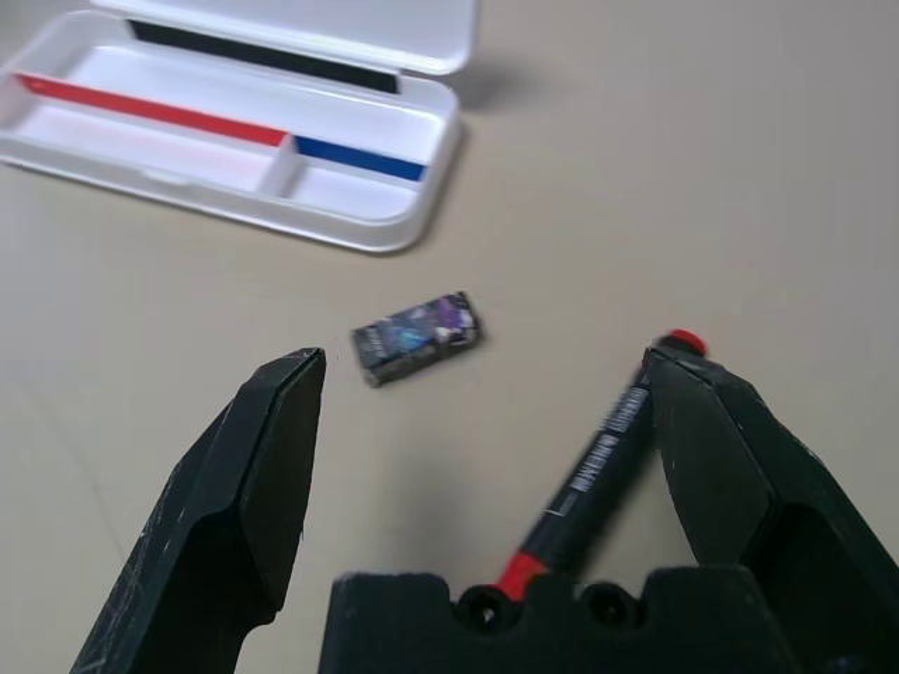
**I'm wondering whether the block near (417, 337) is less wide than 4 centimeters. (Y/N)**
Y

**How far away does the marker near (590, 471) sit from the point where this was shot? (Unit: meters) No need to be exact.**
0.16 meters

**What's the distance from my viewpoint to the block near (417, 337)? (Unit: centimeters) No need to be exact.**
18 centimeters

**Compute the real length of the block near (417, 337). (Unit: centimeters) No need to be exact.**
4 centimeters

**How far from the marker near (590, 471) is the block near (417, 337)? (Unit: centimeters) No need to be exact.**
7 centimeters

